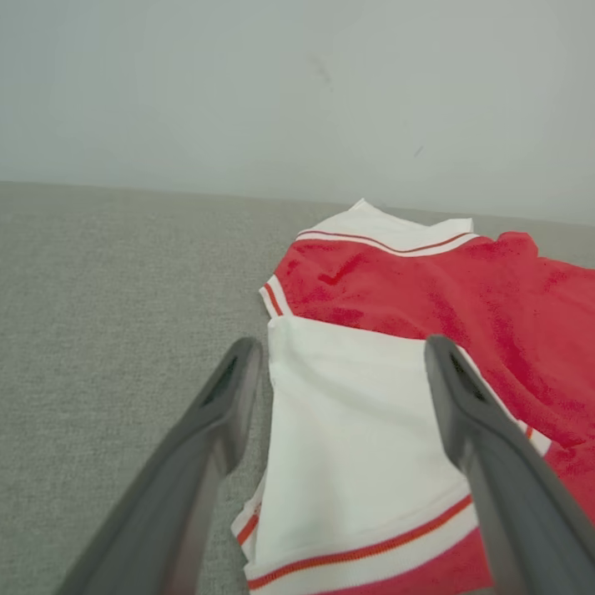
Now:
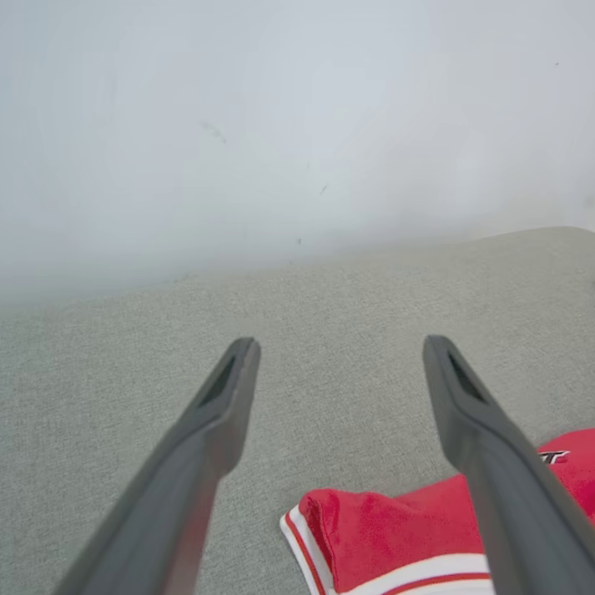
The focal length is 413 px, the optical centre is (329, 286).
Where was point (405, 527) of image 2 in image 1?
hidden
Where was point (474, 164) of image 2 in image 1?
[581, 155]
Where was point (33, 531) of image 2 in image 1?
[58, 333]
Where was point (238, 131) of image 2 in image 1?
[335, 74]
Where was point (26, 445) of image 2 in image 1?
[75, 270]
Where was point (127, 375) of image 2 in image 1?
[184, 240]
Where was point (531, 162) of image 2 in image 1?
out of view
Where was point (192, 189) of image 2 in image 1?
[282, 130]
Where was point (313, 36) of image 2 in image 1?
out of view
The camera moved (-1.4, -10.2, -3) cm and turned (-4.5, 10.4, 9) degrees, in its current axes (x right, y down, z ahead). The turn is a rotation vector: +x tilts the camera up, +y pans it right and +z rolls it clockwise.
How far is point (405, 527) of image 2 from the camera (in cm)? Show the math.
Same point in image 1: hidden, so can't triangulate
Depth by eye ≈ 22.8 cm
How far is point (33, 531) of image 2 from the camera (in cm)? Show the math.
Same point in image 1: (58, 333)
Lens distortion: too large to triangulate
Depth by eye ≈ 22.2 cm
